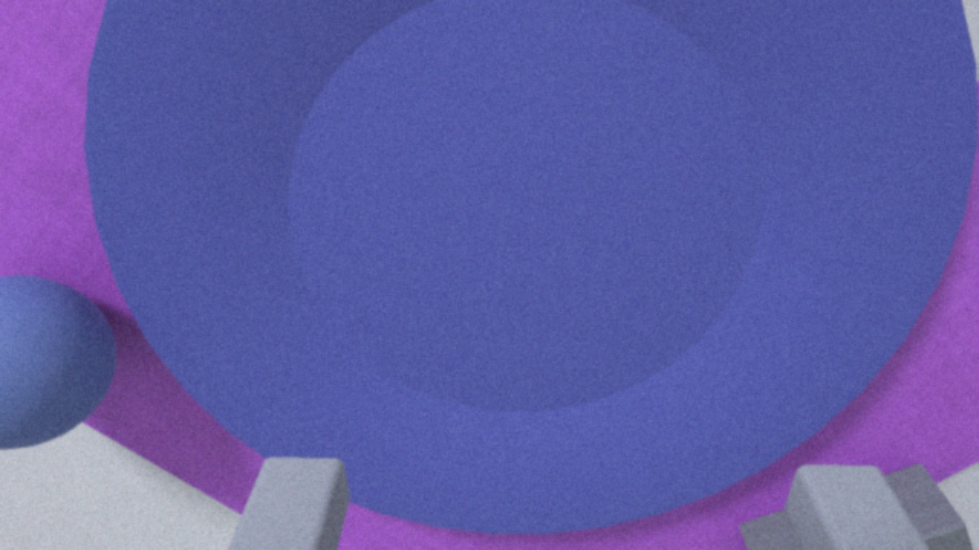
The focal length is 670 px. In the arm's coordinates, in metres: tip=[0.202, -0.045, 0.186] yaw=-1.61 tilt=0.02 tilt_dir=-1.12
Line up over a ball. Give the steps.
Ball: at (49, 359)
Going straight down, the gripper lands at: (532, 182)
Gap right in the image ≈ -0.146 m
Gap up in the image ≈ -0.042 m
Image right, in the arm's axes = (cos(yaw), sin(yaw)) = (cos(-1.61), sin(-1.61)) = (-0.039, -0.999)
Image up, in the arm's axes = (-sin(yaw), cos(yaw)) = (0.999, -0.039)
Move = gap right × image right + gap up × image up = -0.146 × (-0.039, -0.999) + (-0.042) × (0.999, -0.039) = (-0.036, 0.147) m
New position = tip + move = (0.202, -0.045) + (-0.036, 0.147) = (0.166, 0.102) m
Length of the move = √((-0.036)² + 0.147²) = 0.151 m
Lined up before the move (within 0.02 m)? 0.151 ≥ 0.02, so no
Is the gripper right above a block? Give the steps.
Block: at (910, 492)
Going straight down, the gripper lands at: (532, 182)
Gap right in the image ≈ 0.155 m
Gap up in the image ≈ -0.131 m
Image right, in the arm's axes = (cos(yaw), sin(yaw)) = (cos(-1.61), sin(-1.61)) = (-0.039, -0.999)
Image up, in the arm's axes = (-sin(yaw), cos(yaw)) = (0.999, -0.039)
Move = gap right × image right + gap up × image up = 0.155 × (-0.039, -0.999) + (-0.131) × (0.999, -0.039) = (-0.137, -0.150) m
New position = tip + move = (0.202, -0.045) + (-0.137, -0.150) = (0.065, -0.195) m
Length of the move = √((-0.137)² + (-0.150)²) = 0.203 m
Lined up (within 0.02 m)? 0.203 ≥ 0.02, so no
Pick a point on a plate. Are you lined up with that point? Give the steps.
Plate: at (530, 231)
Going straight down, the gripper lands at: (532, 182)
Gap right in the image ≈ 0.000 m
Gap up in the image ≈ -0.017 m
Image right, in the arm's axes = (cos(yaw), sin(yaw)) = (cos(-1.61), sin(-1.61)) = (-0.039, -0.999)
Image up, in the arm's axes = (-sin(yaw), cos(yaw)) = (0.999, -0.039)
Move = gap right × image right + gap up × image up = 0.000 × (-0.039, -0.999) + (-0.017) × (0.999, -0.039) = (-0.017, 0.001) m
New position = tip + move = (0.202, -0.045) + (-0.017, 0.001) = (0.185, -0.044) m
Length of the move = √((-0.017)² + 0.001²) = 0.017 m
Lined up (within 0.02 m)? 0.017 < 0.02, so yes
